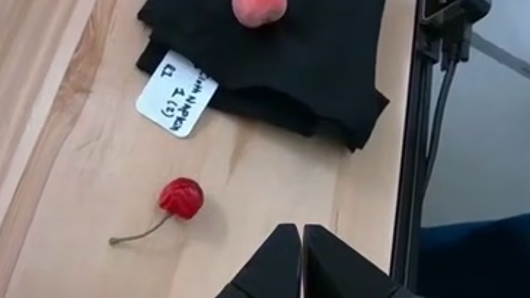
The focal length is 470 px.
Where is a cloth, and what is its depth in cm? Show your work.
Pixel: (299, 61)
Opposite edges: (145, 3), (379, 25)
Size in the image = sqrt((379 - 145)^2 + (25 - 3)^2) = 235 px
True size: about 16.4 cm
Depth = focal length * true size / size in the image = 470 * 16.4 / 235 = 32.8 cm
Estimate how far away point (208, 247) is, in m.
0.270
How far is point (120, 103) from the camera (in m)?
0.268
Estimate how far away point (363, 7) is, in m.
0.346
